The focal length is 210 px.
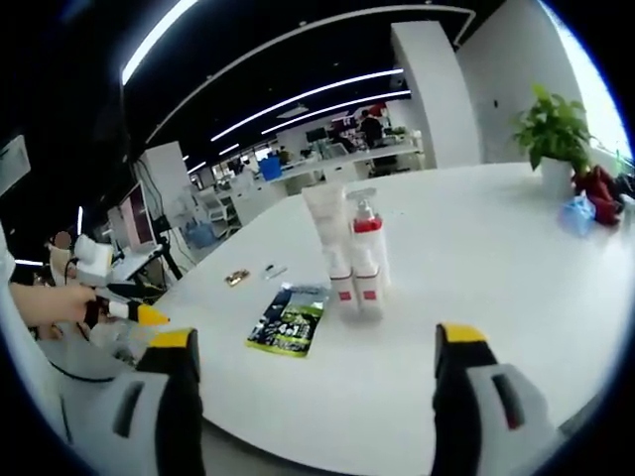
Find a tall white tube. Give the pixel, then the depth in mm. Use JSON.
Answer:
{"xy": [324, 230], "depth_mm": 286}

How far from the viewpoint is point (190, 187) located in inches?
143.43

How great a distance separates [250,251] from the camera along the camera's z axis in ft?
2.13

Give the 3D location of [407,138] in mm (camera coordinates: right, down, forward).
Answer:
(2028, -2181, 3922)

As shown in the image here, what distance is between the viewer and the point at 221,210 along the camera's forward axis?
336.2cm

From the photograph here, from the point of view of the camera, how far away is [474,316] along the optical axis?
20.1 cm

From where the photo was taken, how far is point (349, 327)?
27.2cm

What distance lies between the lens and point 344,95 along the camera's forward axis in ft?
15.55

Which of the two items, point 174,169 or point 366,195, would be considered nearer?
point 366,195

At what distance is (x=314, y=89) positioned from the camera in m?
3.86

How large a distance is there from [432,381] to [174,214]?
15.734ft

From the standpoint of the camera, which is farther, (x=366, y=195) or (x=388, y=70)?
(x=388, y=70)

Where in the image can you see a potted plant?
(551, 129)

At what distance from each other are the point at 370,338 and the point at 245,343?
0.641 feet

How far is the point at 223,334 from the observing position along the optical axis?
32.1 centimetres

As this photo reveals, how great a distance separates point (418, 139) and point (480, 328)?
473.2 cm

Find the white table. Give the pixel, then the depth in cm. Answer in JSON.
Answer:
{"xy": [476, 259], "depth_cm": 29.2}

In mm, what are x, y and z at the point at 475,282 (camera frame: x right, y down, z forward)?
(251, 71, 250)

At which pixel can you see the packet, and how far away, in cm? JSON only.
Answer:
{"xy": [289, 318], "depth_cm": 31.8}

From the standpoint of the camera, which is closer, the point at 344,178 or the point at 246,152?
the point at 344,178

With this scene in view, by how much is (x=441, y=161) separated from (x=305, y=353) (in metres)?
2.72
